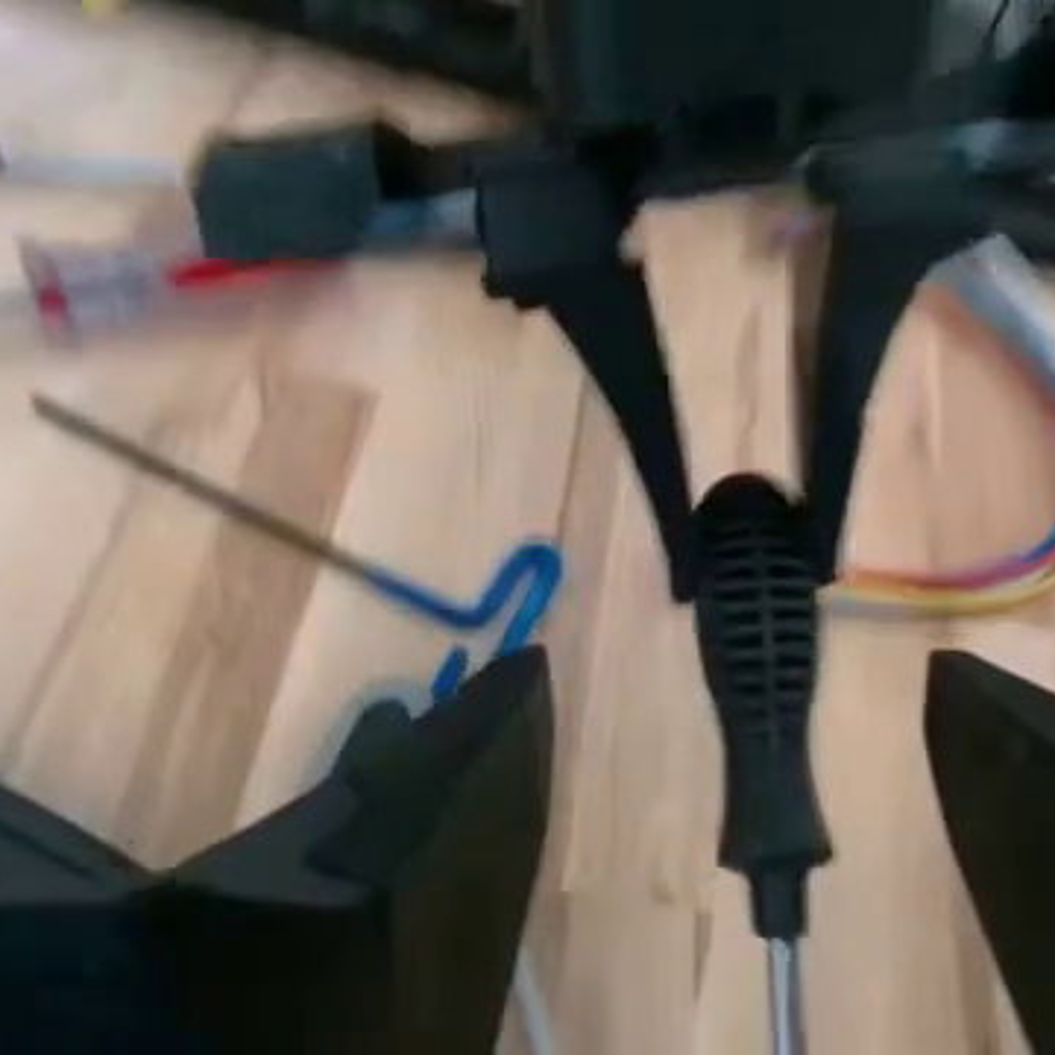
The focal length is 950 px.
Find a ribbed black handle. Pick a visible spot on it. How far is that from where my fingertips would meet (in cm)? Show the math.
Where the fingertips would meet: pixel (750, 692), depth ≈ 10.9 cm
Ribbed black handle: pixel (757, 616), depth ≈ 19.1 cm
Ahead = object depth - fingertip depth = 19.1 - 10.9 = 8.2 cm
Right of the fingertips ≈ 0.9 cm
Down from the fingertips ≈ -0.1 cm
Straight-line distance = √(ahead² + right² + down²) = √(8.2² + 0.9² + (-0.1)²) = 8.2 cm
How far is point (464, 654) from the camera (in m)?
0.29
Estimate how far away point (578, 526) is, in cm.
32.6
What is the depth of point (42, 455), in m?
0.29
